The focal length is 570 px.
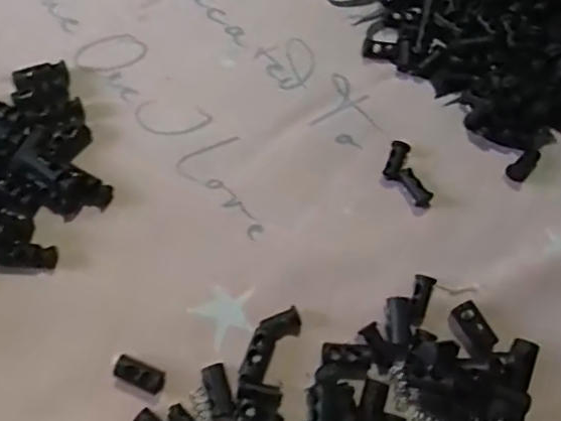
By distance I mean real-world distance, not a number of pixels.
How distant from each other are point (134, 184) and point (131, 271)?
0.039m

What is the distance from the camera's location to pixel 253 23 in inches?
10.55

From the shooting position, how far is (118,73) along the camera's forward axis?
260 mm

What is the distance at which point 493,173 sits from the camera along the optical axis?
24.8 centimetres

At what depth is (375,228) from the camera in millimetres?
240

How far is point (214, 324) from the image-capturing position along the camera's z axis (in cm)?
22.1

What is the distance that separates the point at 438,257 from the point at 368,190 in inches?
1.57

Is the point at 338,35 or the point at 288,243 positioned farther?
the point at 338,35

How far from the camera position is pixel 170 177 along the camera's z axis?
0.799 ft

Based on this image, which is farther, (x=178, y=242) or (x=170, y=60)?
(x=170, y=60)

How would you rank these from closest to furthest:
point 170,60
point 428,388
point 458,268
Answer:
point 428,388 < point 458,268 < point 170,60

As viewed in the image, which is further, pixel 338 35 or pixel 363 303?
pixel 338 35

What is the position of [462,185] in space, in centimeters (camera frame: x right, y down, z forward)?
(7.7, -1.0, 24.6)

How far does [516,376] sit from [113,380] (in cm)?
15.0

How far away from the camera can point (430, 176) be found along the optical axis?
247 millimetres

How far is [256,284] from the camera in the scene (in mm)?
228

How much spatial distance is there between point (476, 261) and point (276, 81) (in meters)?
0.116

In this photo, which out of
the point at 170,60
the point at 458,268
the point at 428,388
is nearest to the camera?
the point at 428,388

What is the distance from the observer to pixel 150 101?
25.4 centimetres

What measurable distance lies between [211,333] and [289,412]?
4.1 cm

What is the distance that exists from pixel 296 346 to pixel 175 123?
0.111 metres

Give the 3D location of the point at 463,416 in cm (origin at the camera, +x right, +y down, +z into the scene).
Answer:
(6.6, 7.4, 20.9)

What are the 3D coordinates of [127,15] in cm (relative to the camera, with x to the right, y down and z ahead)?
(-7.3, -9.3, 26.9)
